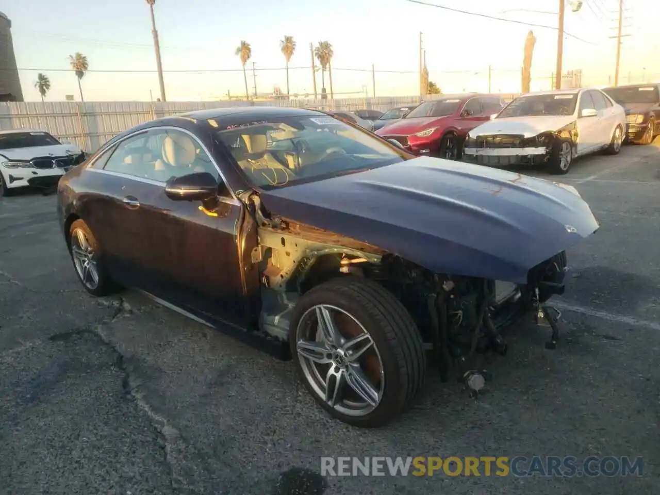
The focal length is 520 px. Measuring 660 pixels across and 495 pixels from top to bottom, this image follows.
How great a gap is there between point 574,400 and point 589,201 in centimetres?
541

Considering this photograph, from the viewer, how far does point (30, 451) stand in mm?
2635

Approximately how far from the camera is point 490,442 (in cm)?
250

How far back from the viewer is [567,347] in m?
3.31

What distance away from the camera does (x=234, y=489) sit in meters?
2.30

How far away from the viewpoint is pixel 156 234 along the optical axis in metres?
3.56

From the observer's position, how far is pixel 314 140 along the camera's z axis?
374 centimetres

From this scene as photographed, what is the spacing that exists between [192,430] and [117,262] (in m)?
1.90

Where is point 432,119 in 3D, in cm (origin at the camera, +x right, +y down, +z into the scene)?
(236, -295, 1206)

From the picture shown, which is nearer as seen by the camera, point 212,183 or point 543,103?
point 212,183

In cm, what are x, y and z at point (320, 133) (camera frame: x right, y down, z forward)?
(-7, -85, 387)

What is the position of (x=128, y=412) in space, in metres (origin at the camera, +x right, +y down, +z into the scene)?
(-1.14, 0.93, 2.94)

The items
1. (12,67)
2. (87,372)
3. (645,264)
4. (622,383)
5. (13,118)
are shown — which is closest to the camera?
(622,383)

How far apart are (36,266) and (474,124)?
10146mm

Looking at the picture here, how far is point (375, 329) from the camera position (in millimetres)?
2439

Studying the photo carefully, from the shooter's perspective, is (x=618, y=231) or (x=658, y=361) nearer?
(x=658, y=361)

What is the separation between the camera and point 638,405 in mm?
2695

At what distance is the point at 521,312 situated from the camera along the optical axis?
121 inches

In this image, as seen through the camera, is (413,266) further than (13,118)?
No

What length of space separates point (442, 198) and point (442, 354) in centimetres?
82

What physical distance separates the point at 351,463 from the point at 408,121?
35.9 ft

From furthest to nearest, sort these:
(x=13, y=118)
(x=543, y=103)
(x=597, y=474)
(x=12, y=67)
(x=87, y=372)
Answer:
(x=12, y=67)
(x=13, y=118)
(x=543, y=103)
(x=87, y=372)
(x=597, y=474)

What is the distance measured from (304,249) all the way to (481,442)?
4.30 feet
